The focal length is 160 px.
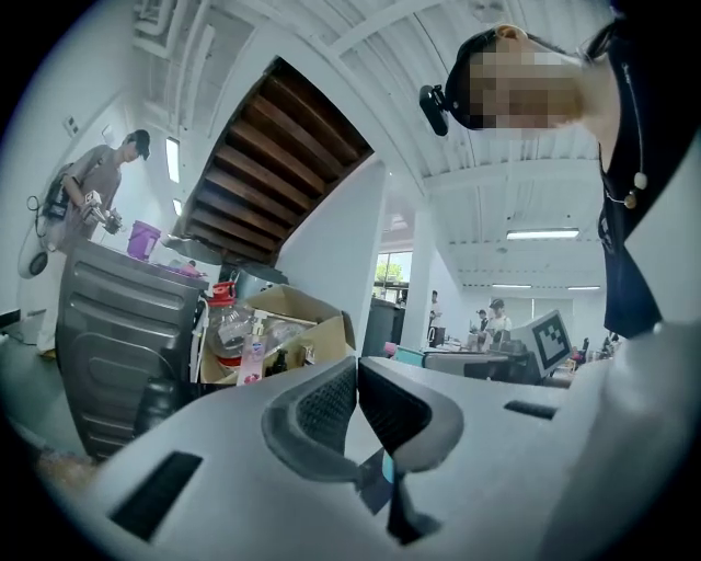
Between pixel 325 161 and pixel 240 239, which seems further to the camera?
pixel 240 239

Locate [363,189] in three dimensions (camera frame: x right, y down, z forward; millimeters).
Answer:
(110, -932, 1599)

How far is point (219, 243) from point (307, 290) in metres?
1.370

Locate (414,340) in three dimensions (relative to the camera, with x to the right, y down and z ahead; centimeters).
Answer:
(66.9, 67.0, 165.8)

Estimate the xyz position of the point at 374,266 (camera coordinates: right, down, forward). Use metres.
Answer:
(0.172, -0.091, 1.309)

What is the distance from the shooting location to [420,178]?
162.7 centimetres

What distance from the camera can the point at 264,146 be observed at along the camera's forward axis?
3.837 ft

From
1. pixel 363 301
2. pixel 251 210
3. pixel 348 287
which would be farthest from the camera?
pixel 251 210

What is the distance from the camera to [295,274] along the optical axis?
6.354ft

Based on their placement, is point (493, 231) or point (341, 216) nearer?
point (341, 216)

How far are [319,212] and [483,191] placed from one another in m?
2.167

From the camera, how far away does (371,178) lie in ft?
5.153

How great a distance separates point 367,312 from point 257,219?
67.07 inches

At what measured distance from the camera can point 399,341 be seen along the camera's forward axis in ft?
6.080

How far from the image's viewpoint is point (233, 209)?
1.575 m

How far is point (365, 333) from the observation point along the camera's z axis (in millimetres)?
1216

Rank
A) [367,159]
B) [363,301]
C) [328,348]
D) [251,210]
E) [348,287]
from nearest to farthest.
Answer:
[328,348] → [363,301] → [348,287] → [367,159] → [251,210]

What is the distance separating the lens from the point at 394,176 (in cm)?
161.2

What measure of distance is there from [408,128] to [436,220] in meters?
1.447

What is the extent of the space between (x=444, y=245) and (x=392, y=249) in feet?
3.879

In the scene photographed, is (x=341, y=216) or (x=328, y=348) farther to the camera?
(x=341, y=216)

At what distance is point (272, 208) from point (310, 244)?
2.058 feet

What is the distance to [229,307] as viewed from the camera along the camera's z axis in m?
0.557
